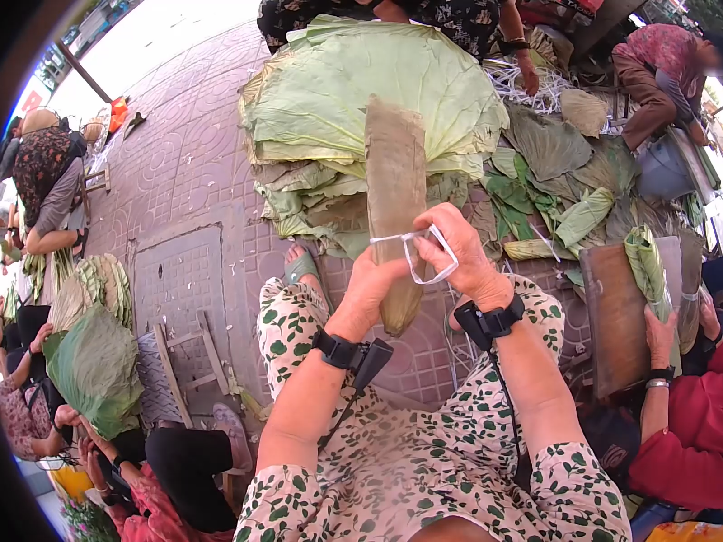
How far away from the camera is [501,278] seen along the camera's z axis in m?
0.313

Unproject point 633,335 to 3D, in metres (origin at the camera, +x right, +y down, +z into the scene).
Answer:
(0.616, 0.145, 0.396)

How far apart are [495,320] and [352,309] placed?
0.172 metres

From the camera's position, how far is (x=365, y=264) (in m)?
0.355

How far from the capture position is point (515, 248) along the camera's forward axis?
72.6 centimetres

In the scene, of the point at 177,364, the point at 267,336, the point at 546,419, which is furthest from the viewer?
the point at 177,364

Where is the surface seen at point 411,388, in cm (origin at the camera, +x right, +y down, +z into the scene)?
(13.1, 32.5, 71.3)

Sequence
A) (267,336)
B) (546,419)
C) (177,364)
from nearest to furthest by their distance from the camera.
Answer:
1. (546,419)
2. (267,336)
3. (177,364)

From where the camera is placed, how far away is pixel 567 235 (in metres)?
0.673

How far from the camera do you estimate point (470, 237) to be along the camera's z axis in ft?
1.000

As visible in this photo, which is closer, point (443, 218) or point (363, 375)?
point (443, 218)

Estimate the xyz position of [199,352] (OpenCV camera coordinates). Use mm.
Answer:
(-559, 262, 800)

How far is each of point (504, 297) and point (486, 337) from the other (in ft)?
0.244

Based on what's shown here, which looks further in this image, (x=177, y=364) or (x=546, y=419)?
(x=177, y=364)

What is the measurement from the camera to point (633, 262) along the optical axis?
0.393m

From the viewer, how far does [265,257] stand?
2.673ft

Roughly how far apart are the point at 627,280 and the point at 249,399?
1.079 meters

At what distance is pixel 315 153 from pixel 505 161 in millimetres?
702

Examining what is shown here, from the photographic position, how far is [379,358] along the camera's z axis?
0.338 meters

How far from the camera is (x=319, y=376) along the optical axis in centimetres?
31.6

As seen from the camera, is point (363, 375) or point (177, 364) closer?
point (363, 375)

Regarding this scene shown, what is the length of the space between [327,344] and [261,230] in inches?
24.47

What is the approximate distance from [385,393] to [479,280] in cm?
51.9
